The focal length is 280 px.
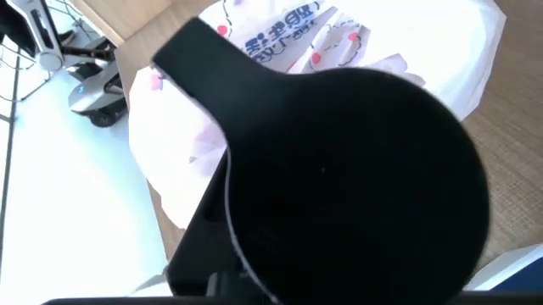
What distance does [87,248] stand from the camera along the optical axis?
3.850ft

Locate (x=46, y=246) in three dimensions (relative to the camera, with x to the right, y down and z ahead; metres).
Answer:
(-1.018, 0.443, 1.249)

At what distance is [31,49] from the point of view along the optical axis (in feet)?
4.74

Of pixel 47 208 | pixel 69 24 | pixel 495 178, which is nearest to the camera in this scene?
pixel 495 178

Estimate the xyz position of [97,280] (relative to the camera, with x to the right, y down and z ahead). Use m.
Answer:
(-0.685, 0.522, 1.093)

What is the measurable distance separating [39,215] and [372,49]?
1676 mm

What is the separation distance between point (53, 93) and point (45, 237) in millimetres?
1156

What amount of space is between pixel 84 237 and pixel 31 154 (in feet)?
2.72

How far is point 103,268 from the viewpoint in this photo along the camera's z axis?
1.11m

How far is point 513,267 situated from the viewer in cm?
12.4

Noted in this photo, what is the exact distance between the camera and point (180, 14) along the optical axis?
0.49 m

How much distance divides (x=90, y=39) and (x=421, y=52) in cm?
226.8

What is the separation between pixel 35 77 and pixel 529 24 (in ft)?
9.27

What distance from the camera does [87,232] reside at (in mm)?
1200

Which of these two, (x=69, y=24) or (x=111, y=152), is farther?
(x=69, y=24)

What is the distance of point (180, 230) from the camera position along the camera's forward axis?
0.904 feet

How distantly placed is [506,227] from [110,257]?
1310mm

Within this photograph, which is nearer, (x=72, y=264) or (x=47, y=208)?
(x=72, y=264)

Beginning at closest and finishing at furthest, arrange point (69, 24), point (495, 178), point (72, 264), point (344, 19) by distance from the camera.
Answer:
1. point (495, 178)
2. point (344, 19)
3. point (72, 264)
4. point (69, 24)

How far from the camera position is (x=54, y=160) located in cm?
153.2

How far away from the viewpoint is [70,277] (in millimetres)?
1115

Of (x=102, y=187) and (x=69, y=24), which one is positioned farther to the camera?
(x=69, y=24)

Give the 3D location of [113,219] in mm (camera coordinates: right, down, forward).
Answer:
(-682, 301, 1198)
